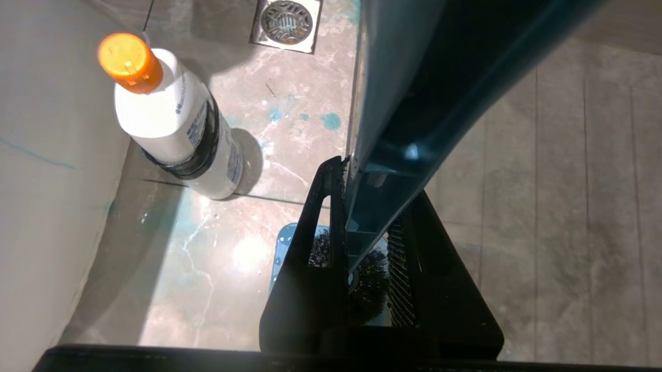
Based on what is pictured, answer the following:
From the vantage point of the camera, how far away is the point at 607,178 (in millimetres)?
518

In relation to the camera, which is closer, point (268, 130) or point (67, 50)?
point (67, 50)

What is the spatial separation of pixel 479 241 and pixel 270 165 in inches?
12.29

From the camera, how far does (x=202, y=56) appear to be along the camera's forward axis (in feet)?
1.59

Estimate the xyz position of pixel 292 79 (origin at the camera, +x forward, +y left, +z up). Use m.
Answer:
(0.492, 0.062, 0.160)

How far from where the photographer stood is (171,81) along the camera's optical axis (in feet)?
0.77

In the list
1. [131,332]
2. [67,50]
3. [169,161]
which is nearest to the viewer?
[169,161]

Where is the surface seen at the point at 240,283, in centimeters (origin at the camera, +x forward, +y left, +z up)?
(43.3, 12.2, -12.2)

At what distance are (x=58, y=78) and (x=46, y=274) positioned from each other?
0.674ft

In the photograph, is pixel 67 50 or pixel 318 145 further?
pixel 318 145

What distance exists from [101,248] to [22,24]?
0.848ft

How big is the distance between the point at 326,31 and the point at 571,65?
0.41 m

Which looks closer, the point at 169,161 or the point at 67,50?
the point at 169,161

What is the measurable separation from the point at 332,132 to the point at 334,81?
7.9 centimetres

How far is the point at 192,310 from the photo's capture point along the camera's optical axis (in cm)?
42.1

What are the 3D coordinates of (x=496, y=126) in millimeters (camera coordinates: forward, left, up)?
(515, -248, 96)

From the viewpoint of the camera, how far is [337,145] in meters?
0.48

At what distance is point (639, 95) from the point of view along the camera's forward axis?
1.835 feet

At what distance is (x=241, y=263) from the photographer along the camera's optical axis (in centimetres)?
43.8

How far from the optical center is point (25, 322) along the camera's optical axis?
34.7 centimetres

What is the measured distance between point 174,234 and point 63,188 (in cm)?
12.8

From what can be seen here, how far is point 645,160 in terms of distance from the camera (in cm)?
53.2

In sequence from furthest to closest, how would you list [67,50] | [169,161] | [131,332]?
[131,332]
[67,50]
[169,161]
